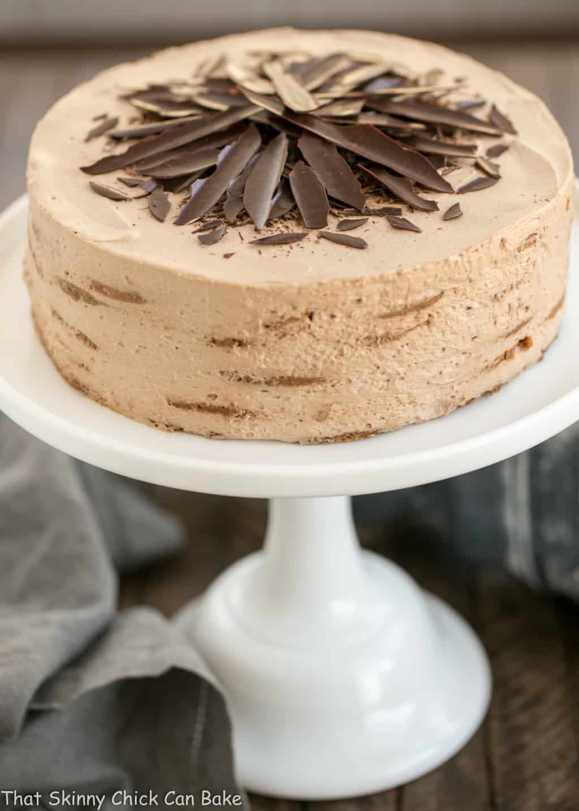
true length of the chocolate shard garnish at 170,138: 71 mm
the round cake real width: 200 mm
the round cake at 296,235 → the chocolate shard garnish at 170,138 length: 83 mm
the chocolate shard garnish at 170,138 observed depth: 610 mm
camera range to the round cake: 559 mm
